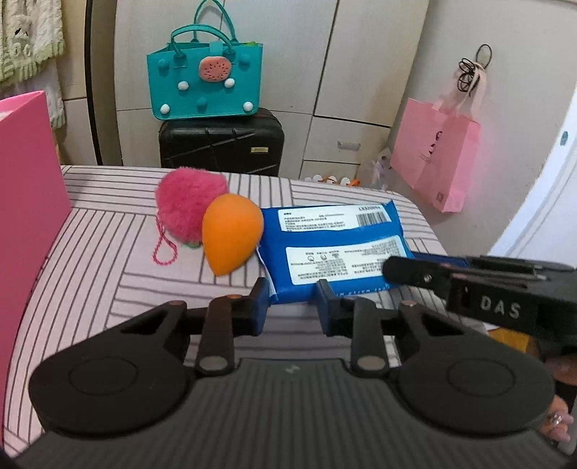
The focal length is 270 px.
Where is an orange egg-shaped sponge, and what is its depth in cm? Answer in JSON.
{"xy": [233, 223], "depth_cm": 16.4}
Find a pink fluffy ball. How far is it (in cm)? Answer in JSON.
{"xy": [185, 192], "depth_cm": 18.0}
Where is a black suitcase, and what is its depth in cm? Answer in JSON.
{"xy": [243, 144], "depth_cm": 70.2}
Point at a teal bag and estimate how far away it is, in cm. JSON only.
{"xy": [195, 78], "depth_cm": 59.2}
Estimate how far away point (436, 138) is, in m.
0.68
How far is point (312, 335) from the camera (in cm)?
15.5
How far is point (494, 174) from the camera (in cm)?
53.3
